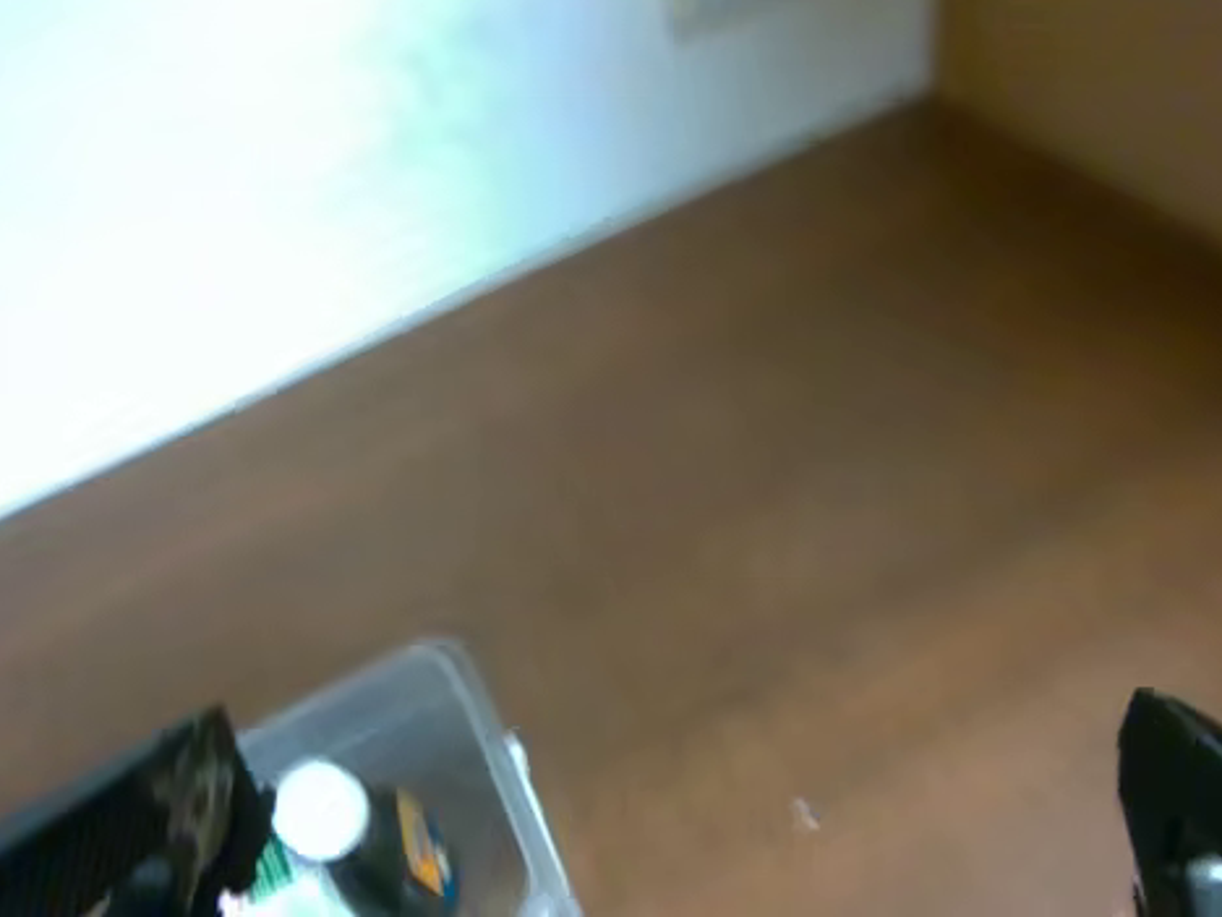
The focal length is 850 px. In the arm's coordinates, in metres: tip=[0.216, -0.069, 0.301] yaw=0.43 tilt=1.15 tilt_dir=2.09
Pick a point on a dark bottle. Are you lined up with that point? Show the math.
Dark bottle: at (319, 813)
Spot straight below the gripper: below the picture
Offset right in the picture ≈ -0.160 m
Offset up in the picture ≈ 0.061 m
Picture right, in the arm's axes = (cos(yaw), sin(yaw)) = (cos(0.43), sin(0.43)) = (0.909, 0.417)
Picture up, in the arm's axes = (-sin(yaw), cos(yaw)) = (-0.417, 0.909)
Move = offset right * picture right + offset up * picture up = -0.160 * (0.909, 0.417) + 0.061 * (-0.417, 0.909) = (-0.171, -0.011) m
New position = tip + move = (0.216, -0.069) + (-0.171, -0.011) = (0.045, -0.080) m
Distance to move = sqrt((-0.171)^2 + (-0.011)^2) = 0.171 m
Lined up (within 0.02 m)? 0.171 >= 0.02, so no
